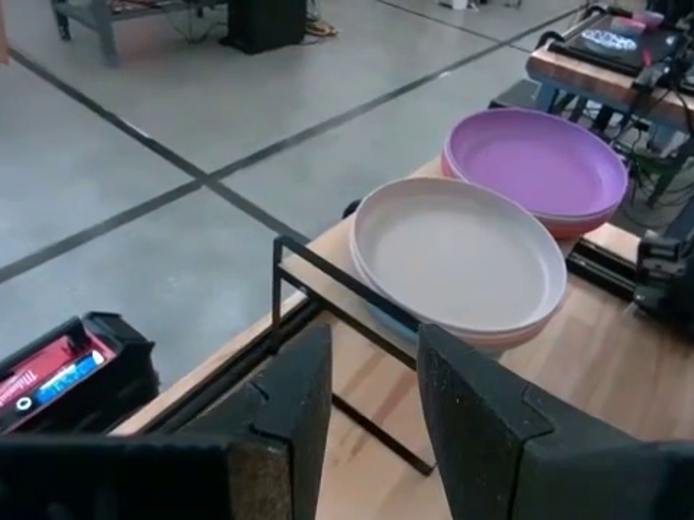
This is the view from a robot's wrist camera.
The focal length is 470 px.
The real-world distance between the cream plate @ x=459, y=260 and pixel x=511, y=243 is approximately 6.0 cm.
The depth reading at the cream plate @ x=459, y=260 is 41.9 cm.
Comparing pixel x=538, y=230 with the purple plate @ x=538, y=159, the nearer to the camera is pixel x=538, y=230.
